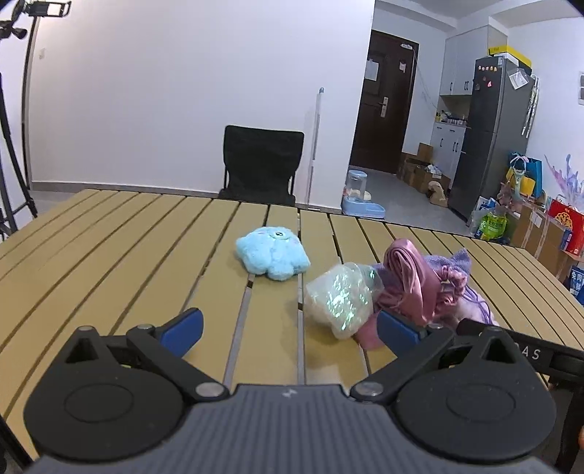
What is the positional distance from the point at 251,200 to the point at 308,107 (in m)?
0.76

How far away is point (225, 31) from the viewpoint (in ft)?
4.17

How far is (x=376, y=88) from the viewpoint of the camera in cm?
335.5

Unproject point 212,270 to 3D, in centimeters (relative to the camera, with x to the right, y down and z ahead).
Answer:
(-9.7, 3.2, 32.7)

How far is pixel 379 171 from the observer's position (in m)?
3.90

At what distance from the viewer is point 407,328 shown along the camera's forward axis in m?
0.10

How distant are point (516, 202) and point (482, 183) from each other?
41.0cm

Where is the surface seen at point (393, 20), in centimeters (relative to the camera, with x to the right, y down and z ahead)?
(151.9, -331.4, 280.4)

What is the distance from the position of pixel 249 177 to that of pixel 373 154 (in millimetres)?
3127

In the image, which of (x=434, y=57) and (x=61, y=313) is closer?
(x=61, y=313)

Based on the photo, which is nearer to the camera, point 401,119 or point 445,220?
point 445,220

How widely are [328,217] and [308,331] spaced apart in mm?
318

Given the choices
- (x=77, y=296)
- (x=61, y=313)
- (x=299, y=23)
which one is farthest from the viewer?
(x=299, y=23)

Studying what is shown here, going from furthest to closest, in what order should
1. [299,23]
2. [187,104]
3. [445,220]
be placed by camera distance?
[445,220] → [187,104] → [299,23]

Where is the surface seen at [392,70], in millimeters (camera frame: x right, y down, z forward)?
(1495, -2540, 3199)

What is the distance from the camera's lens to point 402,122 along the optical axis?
11.658 ft

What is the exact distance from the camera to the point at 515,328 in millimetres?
275

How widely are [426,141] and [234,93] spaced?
3.35 meters

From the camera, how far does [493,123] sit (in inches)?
73.31

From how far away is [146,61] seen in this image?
1.33 m

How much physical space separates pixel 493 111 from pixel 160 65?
284.3 centimetres

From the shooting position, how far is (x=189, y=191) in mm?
1753

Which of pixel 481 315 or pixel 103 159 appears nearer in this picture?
pixel 481 315
